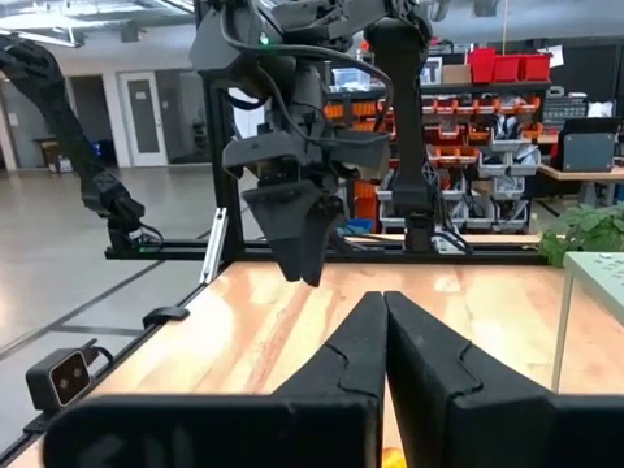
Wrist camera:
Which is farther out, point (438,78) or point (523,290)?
Point (438,78).
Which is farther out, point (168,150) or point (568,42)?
Point (168,150).
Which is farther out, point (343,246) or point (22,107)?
Point (22,107).
